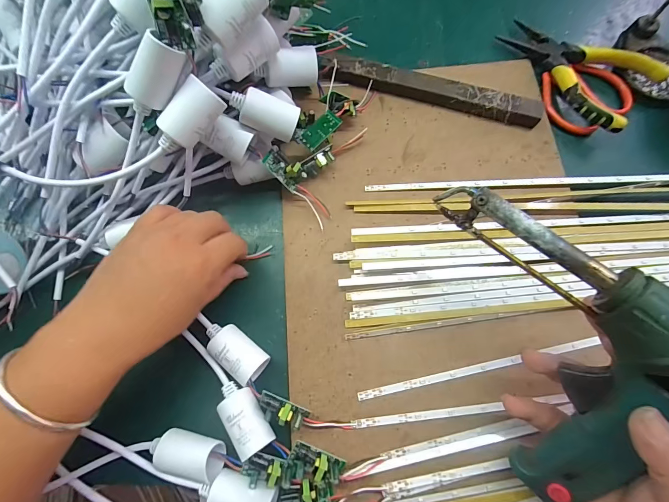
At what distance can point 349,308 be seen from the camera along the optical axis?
0.277m

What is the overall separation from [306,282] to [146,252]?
0.407 ft

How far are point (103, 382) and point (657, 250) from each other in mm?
418

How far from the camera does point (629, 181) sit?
0.290m

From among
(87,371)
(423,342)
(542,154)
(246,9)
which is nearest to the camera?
(87,371)

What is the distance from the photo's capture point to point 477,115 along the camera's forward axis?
12.62 inches

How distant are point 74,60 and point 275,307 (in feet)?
0.761

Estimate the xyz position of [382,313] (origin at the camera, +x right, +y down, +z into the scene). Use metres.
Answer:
(0.040, 0.052, 0.271)

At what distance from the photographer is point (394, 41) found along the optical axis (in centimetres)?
34.6

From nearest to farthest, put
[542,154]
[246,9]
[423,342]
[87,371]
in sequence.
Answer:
[87,371] < [246,9] < [423,342] < [542,154]

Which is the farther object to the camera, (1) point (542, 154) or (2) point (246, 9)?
(1) point (542, 154)

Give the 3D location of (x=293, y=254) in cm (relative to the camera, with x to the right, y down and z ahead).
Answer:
(-3.7, 0.3, 29.0)

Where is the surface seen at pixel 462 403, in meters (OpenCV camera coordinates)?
(0.100, 0.119, 0.255)

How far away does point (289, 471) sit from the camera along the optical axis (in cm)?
23.1

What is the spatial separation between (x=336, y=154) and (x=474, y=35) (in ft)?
0.700

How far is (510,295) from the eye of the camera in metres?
0.267

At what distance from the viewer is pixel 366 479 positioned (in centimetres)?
24.1

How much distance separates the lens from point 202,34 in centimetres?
21.3

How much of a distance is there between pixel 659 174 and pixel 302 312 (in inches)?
13.70

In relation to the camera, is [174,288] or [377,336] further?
[377,336]

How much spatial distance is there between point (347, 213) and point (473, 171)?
0.126 metres

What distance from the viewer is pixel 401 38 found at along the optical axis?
34.8 centimetres

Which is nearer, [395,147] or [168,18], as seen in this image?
[168,18]
